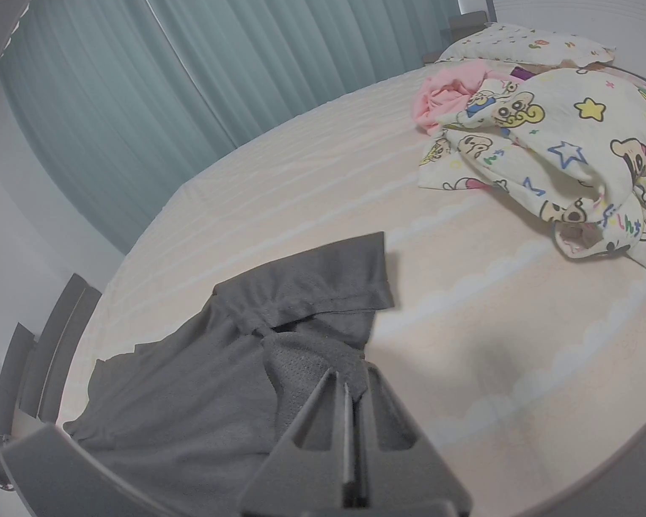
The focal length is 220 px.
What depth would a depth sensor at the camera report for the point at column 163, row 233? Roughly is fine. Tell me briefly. The depth is 0.59 m.
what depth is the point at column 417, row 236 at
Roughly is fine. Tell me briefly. Depth: 0.18 m.
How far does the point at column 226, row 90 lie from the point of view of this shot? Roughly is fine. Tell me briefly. Its depth is about 1.06 m.
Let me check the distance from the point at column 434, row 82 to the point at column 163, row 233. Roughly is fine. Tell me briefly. Best guess: 0.76 m.
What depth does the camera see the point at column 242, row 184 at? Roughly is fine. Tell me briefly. 0.50 m.
